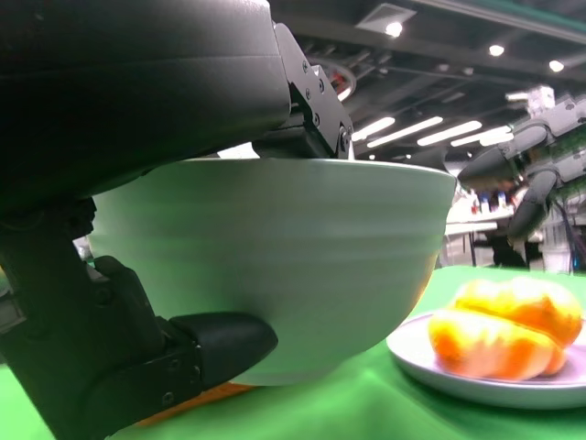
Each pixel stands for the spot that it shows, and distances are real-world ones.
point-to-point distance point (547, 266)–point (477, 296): 2.43 m.
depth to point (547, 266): 2.27 m.
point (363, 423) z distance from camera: 0.26 m.
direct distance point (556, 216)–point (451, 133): 3.48 m.
